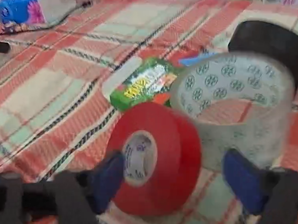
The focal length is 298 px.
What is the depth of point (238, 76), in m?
0.24
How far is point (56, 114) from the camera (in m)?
0.28
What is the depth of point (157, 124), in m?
0.18
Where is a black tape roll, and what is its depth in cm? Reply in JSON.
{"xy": [274, 48], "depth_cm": 21.6}
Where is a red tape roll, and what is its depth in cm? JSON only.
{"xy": [166, 160], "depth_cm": 16.2}
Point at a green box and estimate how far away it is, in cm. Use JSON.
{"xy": [146, 84], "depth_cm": 25.6}
